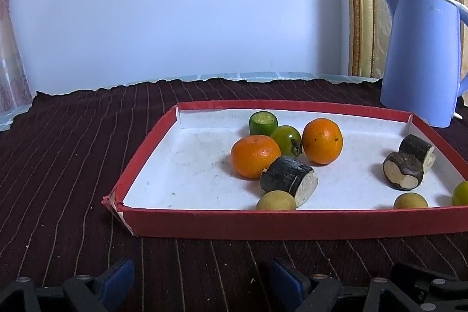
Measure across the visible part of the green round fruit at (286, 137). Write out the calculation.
True size ~ 3.4 cm
Edge pixels: (279, 126), (298, 156)
Size in the image = sqrt((298 - 279)**2 + (156 - 126)**2) = 36 px
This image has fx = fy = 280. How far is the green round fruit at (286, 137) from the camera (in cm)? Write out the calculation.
Distance = focal length * true size / size in the image = 280 * 3.4 / 36 = 26.4 cm
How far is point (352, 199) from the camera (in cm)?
20.8
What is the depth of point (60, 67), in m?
0.894
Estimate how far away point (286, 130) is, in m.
0.248
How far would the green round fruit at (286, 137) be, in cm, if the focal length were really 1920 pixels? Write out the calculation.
Distance = focal length * true size / size in the image = 1920 * 3.4 / 36 = 181.3 cm
